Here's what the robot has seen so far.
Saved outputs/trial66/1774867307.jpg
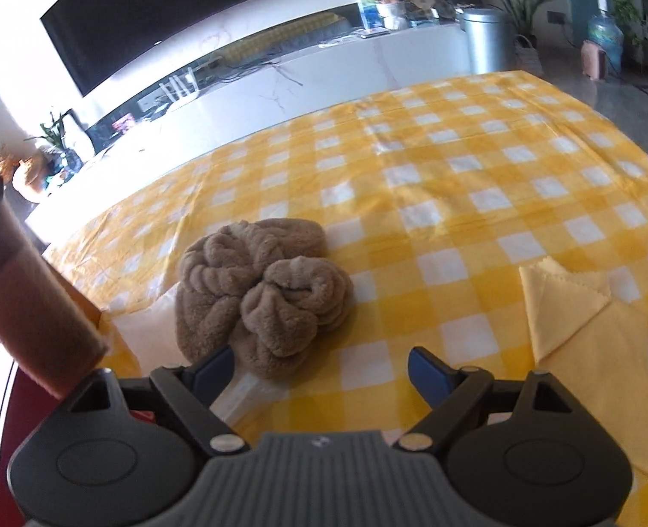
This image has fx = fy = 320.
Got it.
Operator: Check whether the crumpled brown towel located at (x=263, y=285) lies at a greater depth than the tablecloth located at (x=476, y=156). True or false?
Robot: False
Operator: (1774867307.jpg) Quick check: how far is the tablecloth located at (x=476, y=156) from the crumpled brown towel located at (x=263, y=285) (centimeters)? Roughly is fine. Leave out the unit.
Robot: 23
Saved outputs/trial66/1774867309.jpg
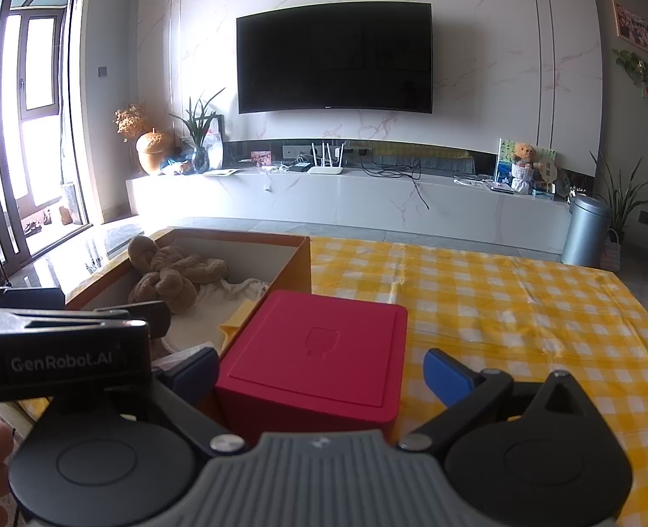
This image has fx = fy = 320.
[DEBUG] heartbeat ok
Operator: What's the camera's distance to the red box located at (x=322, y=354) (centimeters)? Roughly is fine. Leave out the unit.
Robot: 21
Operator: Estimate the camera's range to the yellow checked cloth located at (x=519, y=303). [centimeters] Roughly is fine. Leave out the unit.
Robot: 44
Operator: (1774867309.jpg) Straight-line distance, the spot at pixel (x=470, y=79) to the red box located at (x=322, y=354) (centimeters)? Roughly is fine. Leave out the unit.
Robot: 192
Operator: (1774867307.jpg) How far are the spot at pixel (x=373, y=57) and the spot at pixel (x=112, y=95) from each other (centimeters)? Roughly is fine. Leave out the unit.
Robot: 152
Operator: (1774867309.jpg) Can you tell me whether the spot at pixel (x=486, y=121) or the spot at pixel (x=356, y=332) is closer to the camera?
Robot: spot at pixel (x=356, y=332)
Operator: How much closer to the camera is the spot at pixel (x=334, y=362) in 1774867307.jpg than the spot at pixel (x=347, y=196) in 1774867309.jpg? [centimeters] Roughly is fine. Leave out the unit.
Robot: 160
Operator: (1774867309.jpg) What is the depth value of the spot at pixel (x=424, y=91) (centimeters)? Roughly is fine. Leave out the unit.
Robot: 153
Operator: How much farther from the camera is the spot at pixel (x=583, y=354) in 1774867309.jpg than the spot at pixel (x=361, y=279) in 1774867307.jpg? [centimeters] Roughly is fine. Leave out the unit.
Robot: 10
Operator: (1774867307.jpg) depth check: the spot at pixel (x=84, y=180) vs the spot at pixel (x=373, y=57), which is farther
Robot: spot at pixel (x=84, y=180)
